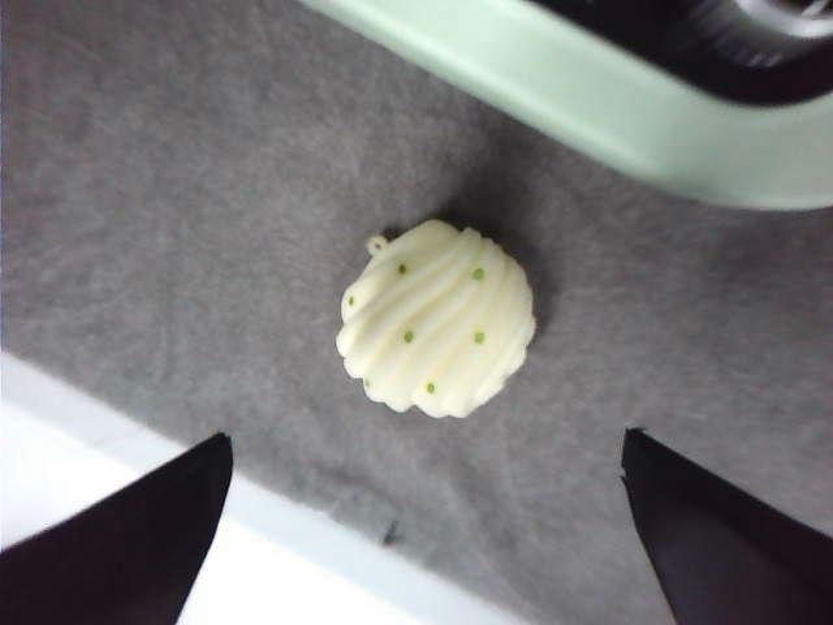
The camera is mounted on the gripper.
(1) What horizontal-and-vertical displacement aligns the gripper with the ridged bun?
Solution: 2mm right and 14mm up to line up with the ridged bun.
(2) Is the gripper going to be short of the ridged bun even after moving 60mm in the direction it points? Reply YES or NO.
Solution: NO
